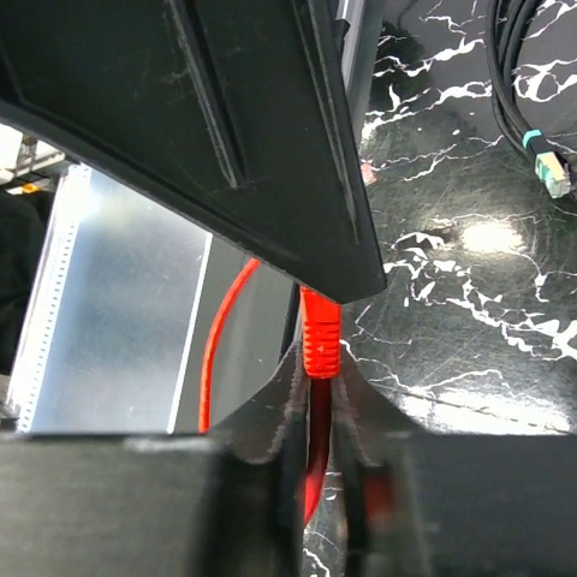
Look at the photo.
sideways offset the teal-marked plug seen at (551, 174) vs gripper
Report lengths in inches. right: 5 inches
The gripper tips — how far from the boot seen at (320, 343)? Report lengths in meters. about 0.04 meters
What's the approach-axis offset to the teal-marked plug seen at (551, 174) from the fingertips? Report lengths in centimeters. about 12 centimeters
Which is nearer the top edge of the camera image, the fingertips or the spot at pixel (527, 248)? the spot at pixel (527, 248)
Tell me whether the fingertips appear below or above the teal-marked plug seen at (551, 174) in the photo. below
